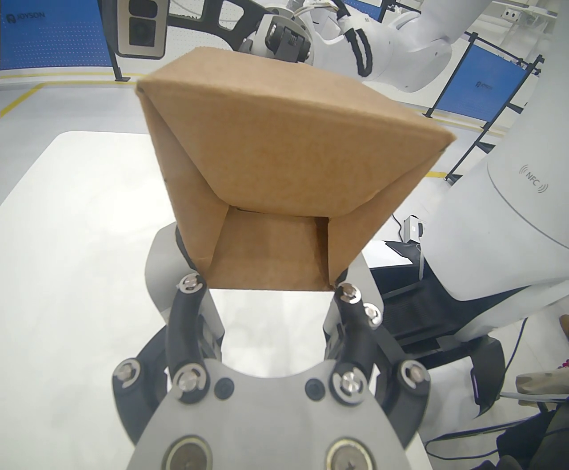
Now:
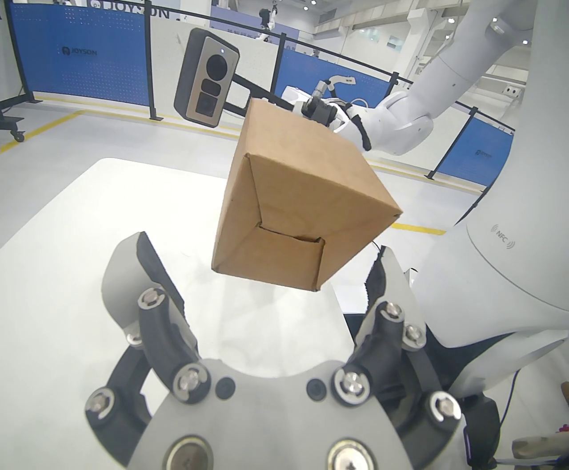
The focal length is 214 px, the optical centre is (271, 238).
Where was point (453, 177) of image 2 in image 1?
[452, 114]
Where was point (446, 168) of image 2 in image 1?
[445, 104]
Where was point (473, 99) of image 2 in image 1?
[472, 24]
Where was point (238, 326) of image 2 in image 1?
[238, 306]
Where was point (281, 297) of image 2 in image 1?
hidden
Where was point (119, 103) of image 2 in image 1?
[79, 68]
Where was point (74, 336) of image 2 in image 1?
[59, 342]
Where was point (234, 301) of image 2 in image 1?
hidden
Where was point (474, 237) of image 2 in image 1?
[497, 181]
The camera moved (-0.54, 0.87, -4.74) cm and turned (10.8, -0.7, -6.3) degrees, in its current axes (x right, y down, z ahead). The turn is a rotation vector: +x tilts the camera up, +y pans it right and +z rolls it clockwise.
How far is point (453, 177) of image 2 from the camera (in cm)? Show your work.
Same point in image 1: (452, 114)
Lens distortion: too large to triangulate
Estimated depth ≈ 371.3 cm
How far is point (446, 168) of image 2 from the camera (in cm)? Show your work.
Same point in image 1: (445, 104)
Lens distortion: too large to triangulate
Estimated depth ≈ 356.6 cm
